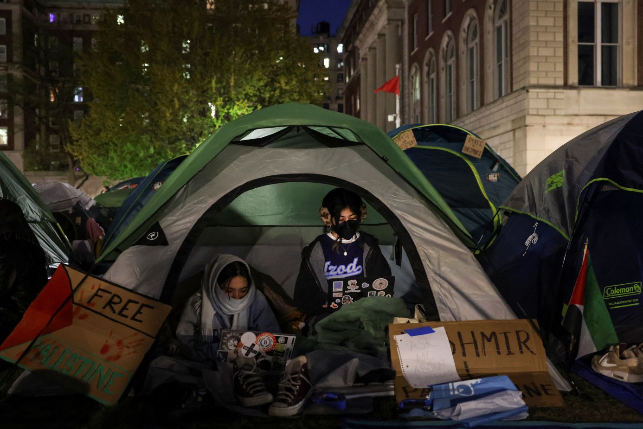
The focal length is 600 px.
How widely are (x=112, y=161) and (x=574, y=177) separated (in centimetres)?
2450

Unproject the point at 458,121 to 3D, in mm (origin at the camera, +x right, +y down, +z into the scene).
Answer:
(4946, -3344, 21565)

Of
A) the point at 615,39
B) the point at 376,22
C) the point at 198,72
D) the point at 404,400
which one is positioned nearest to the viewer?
the point at 404,400

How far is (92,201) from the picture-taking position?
13.8 m

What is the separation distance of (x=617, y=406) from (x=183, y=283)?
3596mm

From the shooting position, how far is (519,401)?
130 inches

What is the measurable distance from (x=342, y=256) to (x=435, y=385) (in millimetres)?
1549

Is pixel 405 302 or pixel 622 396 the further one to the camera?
pixel 405 302

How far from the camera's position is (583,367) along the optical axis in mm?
4258

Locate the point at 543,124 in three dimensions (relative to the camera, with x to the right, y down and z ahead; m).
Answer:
(5.84, -2.36, 15.70)

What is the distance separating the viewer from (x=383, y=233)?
6520 millimetres

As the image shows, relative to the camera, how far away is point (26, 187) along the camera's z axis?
7962mm

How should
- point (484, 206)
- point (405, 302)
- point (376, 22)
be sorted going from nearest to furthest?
1. point (405, 302)
2. point (484, 206)
3. point (376, 22)

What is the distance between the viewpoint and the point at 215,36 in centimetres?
2083

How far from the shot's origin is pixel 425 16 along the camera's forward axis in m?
25.8

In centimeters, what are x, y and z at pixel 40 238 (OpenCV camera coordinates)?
(-378, 33, 810)

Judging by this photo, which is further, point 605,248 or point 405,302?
point 405,302

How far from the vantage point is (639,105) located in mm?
15771

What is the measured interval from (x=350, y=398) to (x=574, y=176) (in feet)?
8.07

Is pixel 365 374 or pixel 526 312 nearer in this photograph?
pixel 365 374

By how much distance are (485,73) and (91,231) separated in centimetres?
1369

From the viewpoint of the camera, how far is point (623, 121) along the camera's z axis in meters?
4.52

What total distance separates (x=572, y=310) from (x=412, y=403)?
1.34 m
